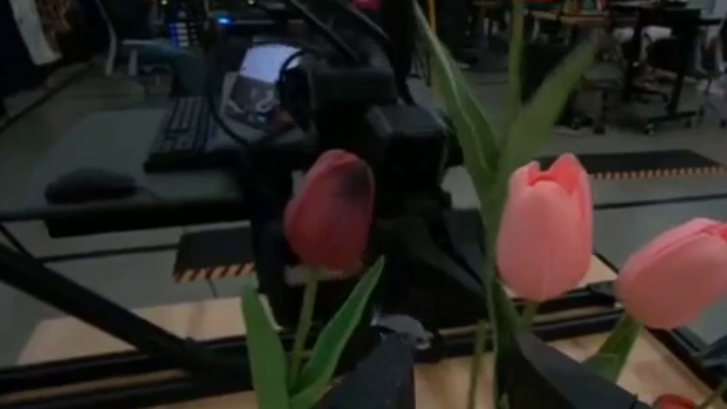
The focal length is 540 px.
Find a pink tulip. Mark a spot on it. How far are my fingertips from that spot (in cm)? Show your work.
Where the fingertips would meet: at (466, 353), depth ≈ 10.9 cm
Pink tulip: at (547, 219), depth ≈ 18.1 cm
Forward = object depth − fingertip depth = 18.1 − 10.9 = 7.2 cm
Right of the fingertips ≈ 3.4 cm
Down from the fingertips ≈ -3.3 cm
Distance = √(forward² + right² + down²) = √(7.2² + 3.4² + (-3.3)²) = 8.6 cm
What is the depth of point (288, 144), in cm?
79.8
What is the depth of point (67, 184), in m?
0.792
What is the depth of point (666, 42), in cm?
431.6
